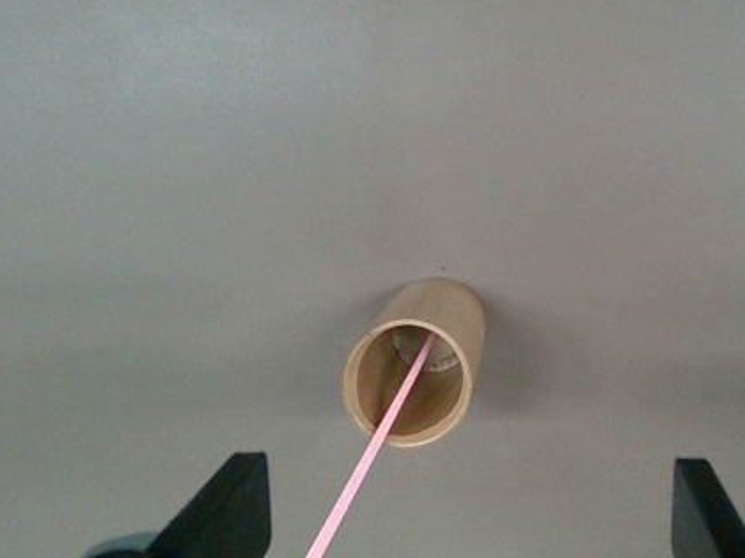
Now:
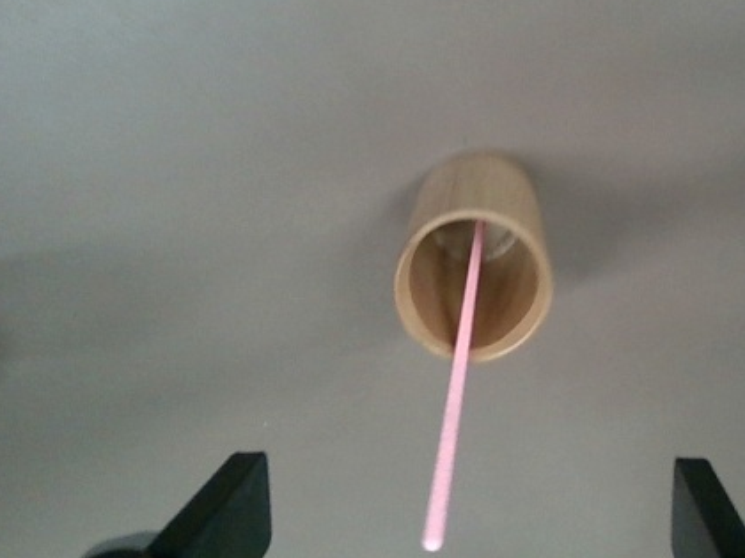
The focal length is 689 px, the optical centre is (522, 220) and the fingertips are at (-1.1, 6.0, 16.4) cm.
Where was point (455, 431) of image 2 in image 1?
[353, 493]
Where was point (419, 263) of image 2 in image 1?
[373, 353]
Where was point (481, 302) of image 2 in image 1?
[411, 400]
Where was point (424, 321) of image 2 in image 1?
[360, 400]
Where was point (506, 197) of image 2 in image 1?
[458, 322]
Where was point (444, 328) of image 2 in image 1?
[373, 413]
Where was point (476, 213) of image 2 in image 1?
[431, 327]
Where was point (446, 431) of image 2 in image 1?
[344, 488]
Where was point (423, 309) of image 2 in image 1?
[362, 390]
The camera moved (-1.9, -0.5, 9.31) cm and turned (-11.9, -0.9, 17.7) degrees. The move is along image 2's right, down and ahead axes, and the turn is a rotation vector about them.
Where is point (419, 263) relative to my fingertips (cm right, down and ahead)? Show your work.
Same point in image 1: (373, 353)
Lens distortion: small, but the point shifts too little to triangulate reliably
Estimated depth ≈ 38.3 cm
Right of the camera = (x − centre x) × depth / focal length = (419 − 522) × 38.3 / 689 = -5.7 cm
Down from the camera = (y − centre y) × depth / focal length = (263 − 220) × 38.3 / 689 = 2.4 cm
Offset = (right, down, depth) − fingertips = (-5.7, 2.4, 38.3) − (-1.1, 6.0, 16.4) = (-4.6, -3.6, 21.9) cm
Between the fingers? no
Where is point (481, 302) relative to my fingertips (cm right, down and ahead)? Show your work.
Same point in image 1: (411, 400)
Lens distortion: small, but the point shifts too little to triangulate reliably
Estimated depth ≈ 41.2 cm
Right of the camera = (x − centre x) × depth / focal length = (481 − 522) × 41.2 / 689 = -2.5 cm
Down from the camera = (y − centre y) × depth / focal length = (302 − 220) × 41.2 / 689 = 4.9 cm
Offset = (right, down, depth) − fingertips = (-2.5, 4.9, 41.2) − (-1.1, 6.0, 16.4) = (-1.4, -1.1, 24.8) cm
Between the fingers? no
